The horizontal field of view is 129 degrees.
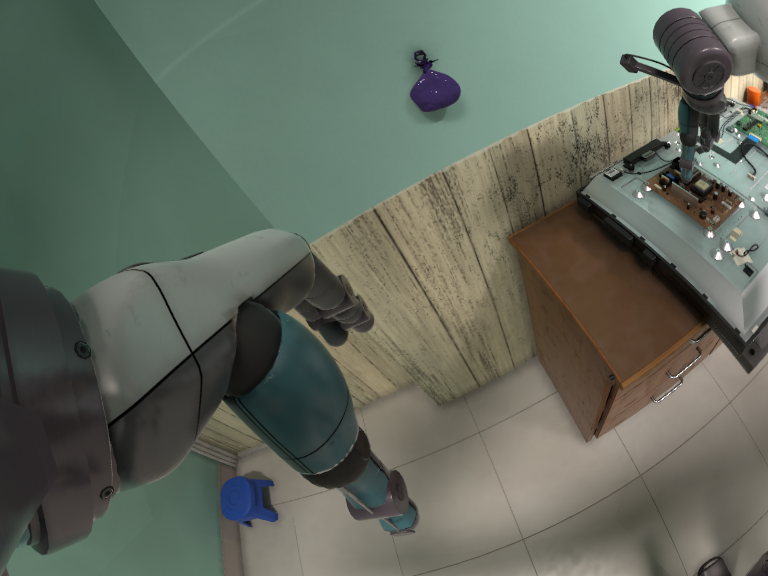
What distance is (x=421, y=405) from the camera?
1207mm

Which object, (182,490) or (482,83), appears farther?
(182,490)

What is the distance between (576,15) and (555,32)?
6.5cm

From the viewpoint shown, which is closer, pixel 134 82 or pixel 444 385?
pixel 134 82

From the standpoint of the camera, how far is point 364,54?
41.8 centimetres

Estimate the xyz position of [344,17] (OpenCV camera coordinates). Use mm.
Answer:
(-56, -381, 374)

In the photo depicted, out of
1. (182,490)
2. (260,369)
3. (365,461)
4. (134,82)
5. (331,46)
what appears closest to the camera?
(260,369)

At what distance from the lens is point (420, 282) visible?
29.32 inches

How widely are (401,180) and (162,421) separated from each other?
0.564m

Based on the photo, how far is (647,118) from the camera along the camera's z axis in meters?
0.569

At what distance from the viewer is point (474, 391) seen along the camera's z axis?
1.147 metres

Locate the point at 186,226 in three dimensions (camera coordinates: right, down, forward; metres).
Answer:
(-0.439, -0.137, 0.664)

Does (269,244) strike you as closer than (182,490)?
Yes

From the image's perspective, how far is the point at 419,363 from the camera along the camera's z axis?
0.953m

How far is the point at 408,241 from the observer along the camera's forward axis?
0.664 meters

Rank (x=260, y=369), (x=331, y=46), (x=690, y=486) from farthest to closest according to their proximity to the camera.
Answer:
(x=690, y=486) > (x=331, y=46) > (x=260, y=369)

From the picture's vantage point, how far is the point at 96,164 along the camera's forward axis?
50.4 cm

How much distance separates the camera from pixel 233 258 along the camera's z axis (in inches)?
3.92

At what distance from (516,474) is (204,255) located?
3.609 feet

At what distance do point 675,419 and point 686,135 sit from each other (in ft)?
2.880

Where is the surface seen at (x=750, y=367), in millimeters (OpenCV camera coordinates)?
(545, 118, 286)

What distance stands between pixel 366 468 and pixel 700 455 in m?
1.159

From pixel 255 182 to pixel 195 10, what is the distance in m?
0.297
